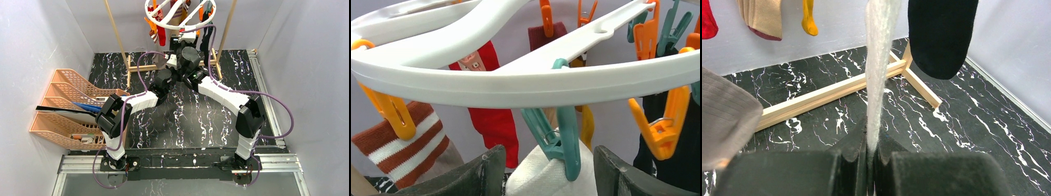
Quick one: fingertip distance to the rust-and-white striped sock at (400, 147)? Answer in millimeters. 122 mm
How far do the fingertips need to slide left or right to match up with the teal plastic clothespin at (563, 138)? Answer in millimeters. 10 mm to the right
